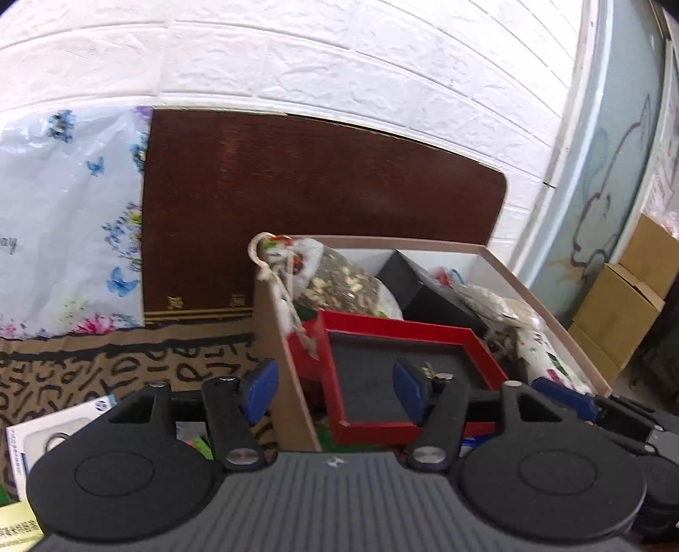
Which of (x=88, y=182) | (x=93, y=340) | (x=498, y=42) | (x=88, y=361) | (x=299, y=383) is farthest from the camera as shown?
(x=498, y=42)

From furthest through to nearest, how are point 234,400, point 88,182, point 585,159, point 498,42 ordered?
point 585,159 → point 498,42 → point 88,182 → point 234,400

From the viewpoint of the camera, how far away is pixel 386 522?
0.138ft

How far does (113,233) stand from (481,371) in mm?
339

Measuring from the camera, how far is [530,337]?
0.27 m

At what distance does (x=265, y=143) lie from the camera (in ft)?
0.88

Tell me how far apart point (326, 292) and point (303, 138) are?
0.15 m

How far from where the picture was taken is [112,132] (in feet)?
0.65

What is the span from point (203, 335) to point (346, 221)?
205 millimetres

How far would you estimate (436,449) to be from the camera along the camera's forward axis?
62 mm

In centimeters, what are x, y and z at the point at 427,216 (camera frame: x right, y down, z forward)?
(12.2, -9.3, 39.3)

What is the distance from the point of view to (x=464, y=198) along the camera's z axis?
0.40 metres

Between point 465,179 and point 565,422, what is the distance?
0.39 metres

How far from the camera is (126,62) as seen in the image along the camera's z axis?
0.612 ft

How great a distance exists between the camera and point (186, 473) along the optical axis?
0.05 m

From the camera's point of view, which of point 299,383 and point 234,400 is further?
point 299,383

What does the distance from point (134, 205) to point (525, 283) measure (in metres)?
0.76

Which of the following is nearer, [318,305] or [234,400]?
[234,400]

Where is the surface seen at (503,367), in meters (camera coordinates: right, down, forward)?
(0.146, 0.069, 0.239)

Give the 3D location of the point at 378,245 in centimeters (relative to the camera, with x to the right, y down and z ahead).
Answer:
(4.8, -4.5, 33.6)

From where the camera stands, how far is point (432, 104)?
34.6 cm

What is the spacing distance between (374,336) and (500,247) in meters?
0.50

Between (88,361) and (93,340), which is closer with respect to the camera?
(88,361)
